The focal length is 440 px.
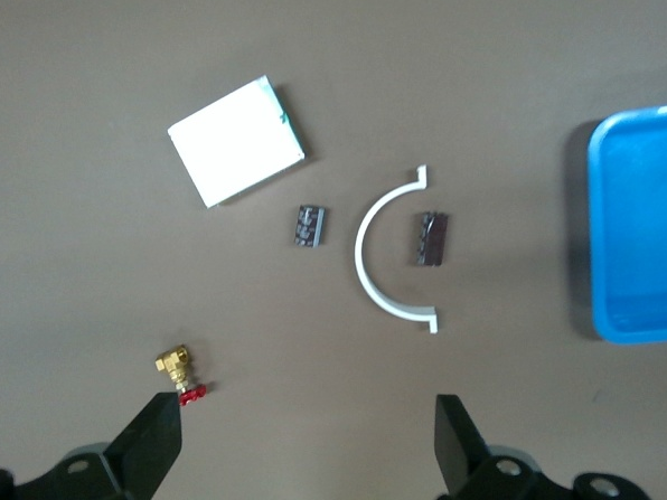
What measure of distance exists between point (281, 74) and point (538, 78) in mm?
295

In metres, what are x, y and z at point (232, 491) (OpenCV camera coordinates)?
(-0.146, 0.348, 0.616)

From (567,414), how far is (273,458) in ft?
1.31

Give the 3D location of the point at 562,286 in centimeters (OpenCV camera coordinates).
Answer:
(28.0, 4.5, 52.7)

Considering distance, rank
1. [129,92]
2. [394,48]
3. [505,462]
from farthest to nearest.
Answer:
[129,92]
[394,48]
[505,462]

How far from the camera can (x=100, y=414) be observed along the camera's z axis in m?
0.61

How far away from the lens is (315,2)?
19.46 inches

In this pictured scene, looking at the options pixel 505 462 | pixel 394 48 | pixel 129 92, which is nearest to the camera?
pixel 505 462

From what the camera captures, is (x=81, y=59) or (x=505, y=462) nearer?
(x=505, y=462)

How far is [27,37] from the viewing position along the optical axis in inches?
20.73

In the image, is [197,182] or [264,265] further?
[264,265]

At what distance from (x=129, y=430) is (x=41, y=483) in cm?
2.3

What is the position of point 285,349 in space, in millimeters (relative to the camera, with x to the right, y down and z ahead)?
(-63, 131, 571)

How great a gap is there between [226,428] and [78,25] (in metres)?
0.55

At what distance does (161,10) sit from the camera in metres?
0.51

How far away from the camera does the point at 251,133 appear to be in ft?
1.60

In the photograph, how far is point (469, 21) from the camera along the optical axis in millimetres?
484

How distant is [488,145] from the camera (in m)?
0.51

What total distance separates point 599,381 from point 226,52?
614 millimetres

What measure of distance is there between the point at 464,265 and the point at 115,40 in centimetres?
50.2

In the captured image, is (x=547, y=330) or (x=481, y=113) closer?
(x=481, y=113)

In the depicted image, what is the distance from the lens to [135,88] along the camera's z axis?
52.7 centimetres

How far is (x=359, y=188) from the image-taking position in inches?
20.73
